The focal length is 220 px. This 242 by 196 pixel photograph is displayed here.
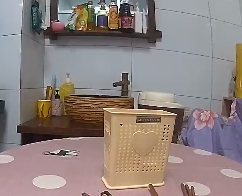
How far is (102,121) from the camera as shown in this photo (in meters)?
1.073

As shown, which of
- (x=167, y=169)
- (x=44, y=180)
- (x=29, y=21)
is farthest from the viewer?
(x=29, y=21)

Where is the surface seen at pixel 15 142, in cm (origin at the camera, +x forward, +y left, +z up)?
(106.3, 55.4, -23.0)

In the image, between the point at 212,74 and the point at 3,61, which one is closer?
the point at 3,61

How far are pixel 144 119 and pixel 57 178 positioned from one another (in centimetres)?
22.2

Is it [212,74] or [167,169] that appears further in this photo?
[212,74]

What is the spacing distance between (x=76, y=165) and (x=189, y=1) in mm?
1439

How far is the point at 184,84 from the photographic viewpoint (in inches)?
59.09

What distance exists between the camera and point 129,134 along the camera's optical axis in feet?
1.351

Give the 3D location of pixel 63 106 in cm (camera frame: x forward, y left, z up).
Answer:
(132.9, 35.0, -4.8)

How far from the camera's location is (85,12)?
4.472 feet

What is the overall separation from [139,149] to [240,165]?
0.416 m

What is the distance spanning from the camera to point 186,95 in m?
1.506

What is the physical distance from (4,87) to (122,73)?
0.709 meters

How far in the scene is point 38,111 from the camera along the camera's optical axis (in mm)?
1284

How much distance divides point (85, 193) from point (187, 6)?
1499 mm

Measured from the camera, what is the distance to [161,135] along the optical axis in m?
0.435

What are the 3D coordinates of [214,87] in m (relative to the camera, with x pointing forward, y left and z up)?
(1.512, -0.679, 0.100)

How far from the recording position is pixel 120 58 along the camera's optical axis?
1.470 m

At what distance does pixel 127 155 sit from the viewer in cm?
41.6

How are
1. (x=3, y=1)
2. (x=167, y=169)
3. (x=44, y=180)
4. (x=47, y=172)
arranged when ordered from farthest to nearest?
(x=3, y=1), (x=167, y=169), (x=47, y=172), (x=44, y=180)

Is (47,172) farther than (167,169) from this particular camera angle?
No

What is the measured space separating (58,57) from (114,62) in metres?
0.376
